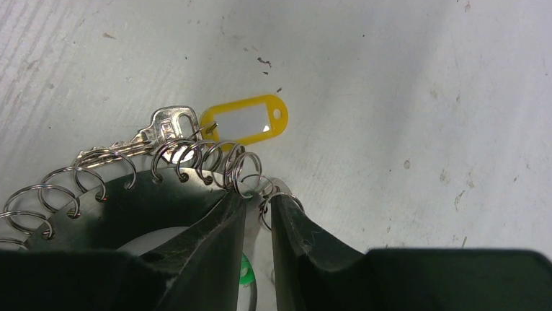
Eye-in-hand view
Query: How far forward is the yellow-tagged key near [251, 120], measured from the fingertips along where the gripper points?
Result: 3.8 centimetres
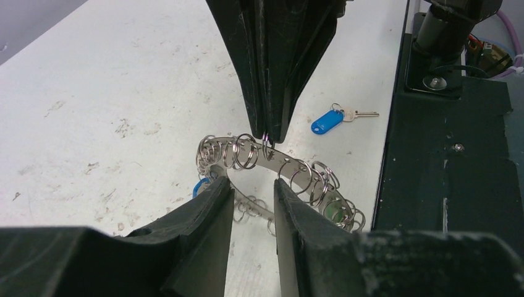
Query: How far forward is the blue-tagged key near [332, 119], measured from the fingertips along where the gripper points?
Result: 17.6 centimetres
